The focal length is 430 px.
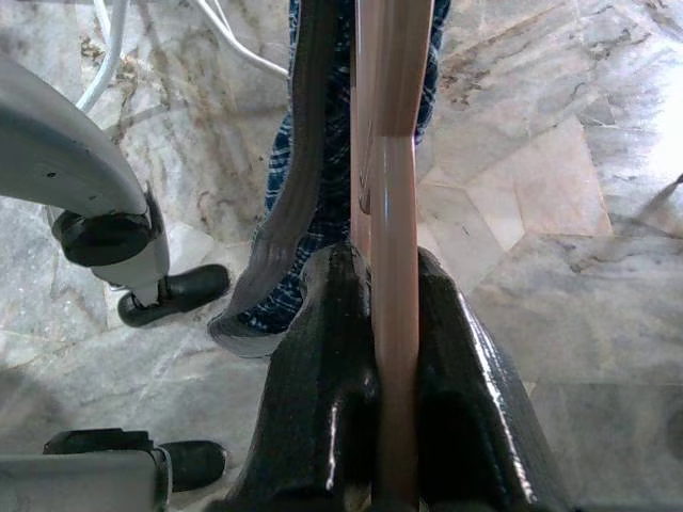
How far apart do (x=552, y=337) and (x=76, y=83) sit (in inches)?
43.20

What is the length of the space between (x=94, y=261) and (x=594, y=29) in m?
1.360

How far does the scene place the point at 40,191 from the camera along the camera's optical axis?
32.1 cm

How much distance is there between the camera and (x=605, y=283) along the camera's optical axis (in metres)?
0.866

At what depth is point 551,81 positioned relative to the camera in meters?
1.084

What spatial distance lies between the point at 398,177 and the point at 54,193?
35.1 cm

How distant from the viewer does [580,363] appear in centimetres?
79.4

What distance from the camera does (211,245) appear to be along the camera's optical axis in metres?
0.804

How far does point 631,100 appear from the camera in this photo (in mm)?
1088

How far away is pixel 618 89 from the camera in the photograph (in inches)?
43.37

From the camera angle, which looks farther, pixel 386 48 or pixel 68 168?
pixel 68 168

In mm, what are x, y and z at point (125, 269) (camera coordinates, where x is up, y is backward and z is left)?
(-20, -478, 238)

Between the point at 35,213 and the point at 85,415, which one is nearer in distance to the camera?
the point at 85,415

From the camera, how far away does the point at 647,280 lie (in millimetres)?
882

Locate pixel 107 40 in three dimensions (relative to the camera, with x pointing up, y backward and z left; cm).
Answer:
(47.9, -98.2, 53.1)

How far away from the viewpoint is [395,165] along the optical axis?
6.6 cm

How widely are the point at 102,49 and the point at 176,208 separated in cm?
45.3

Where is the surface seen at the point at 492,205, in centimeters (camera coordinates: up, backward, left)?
(9.6, -90.8, -31.6)

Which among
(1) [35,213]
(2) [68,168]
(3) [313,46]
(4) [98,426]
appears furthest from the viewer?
(1) [35,213]

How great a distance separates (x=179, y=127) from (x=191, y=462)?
0.640 m

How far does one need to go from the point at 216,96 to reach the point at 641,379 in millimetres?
1018

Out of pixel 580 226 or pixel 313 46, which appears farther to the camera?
pixel 580 226

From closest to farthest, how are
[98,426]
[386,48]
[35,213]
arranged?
[386,48] < [98,426] < [35,213]
